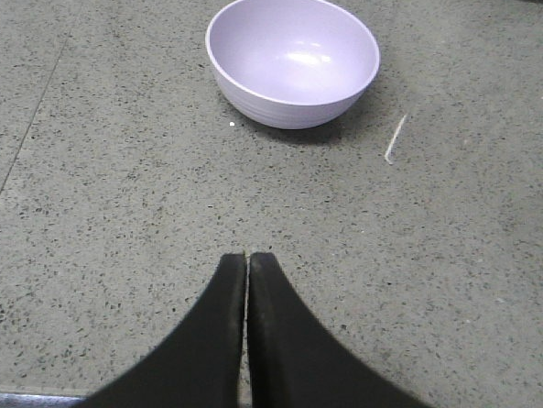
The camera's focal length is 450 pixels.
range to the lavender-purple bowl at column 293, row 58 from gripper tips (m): 0.317
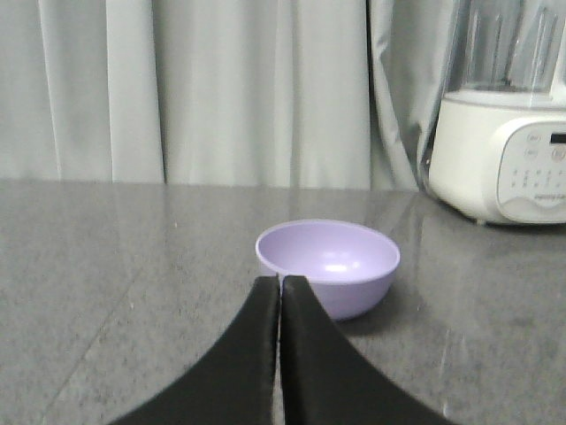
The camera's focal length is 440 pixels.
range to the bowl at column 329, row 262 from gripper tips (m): 0.350
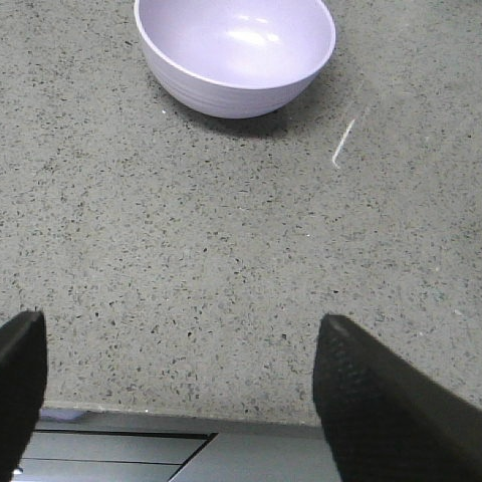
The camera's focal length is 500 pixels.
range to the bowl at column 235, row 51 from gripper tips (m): 0.311
